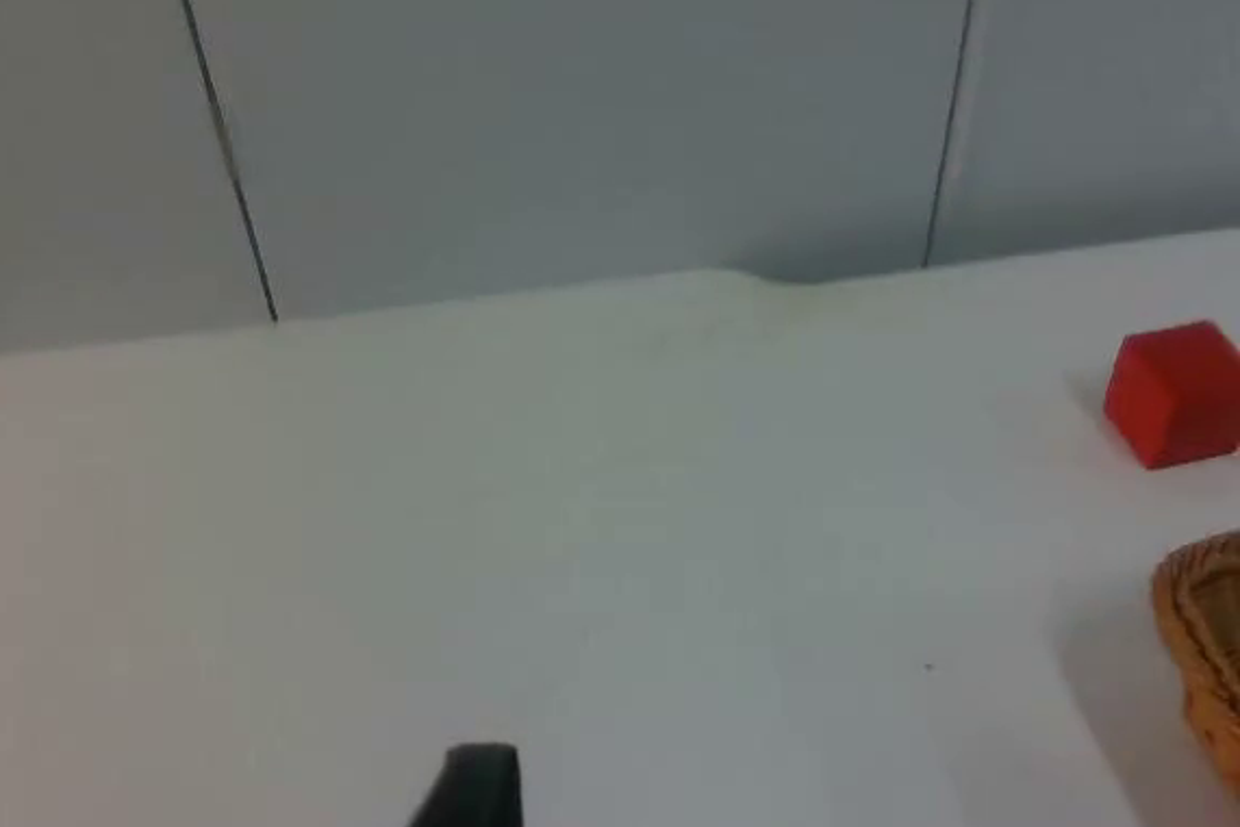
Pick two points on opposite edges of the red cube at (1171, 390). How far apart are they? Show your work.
True size ~ 6.8 cm
Edge pixels: (1171, 328), (1171, 465)
Apparent size = 465 - 328 = 137 px
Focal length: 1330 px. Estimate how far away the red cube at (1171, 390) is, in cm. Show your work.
Distance from the camera = focal length * true size / apparent size = 1330 * 6.8 / 137 = 66.0 cm
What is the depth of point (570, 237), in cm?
78.2
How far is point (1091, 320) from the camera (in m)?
0.75
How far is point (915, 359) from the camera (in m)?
0.74
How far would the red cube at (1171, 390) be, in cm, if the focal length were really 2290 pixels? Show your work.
Distance from the camera = focal length * true size / apparent size = 2290 * 6.8 / 137 = 113.7 cm
